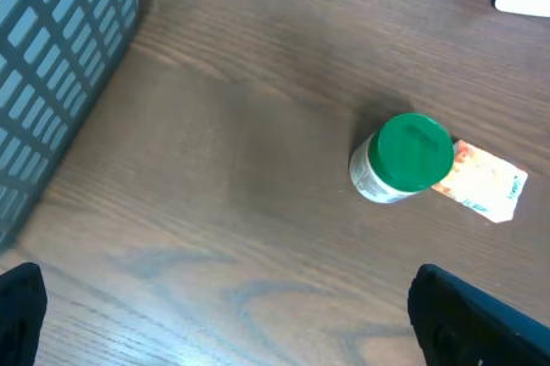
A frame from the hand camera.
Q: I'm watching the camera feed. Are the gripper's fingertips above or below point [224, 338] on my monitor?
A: Above
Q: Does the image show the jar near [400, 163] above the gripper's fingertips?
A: Yes
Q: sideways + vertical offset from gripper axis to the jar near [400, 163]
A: 0.148 m right and 0.085 m down
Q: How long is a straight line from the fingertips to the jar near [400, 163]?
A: Approx. 0.279 m
